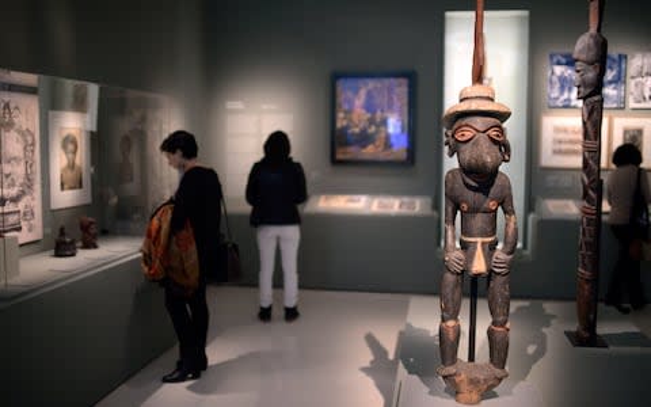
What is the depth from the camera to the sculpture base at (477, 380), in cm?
367.0
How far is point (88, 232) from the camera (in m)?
5.008
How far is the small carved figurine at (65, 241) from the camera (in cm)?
469.5
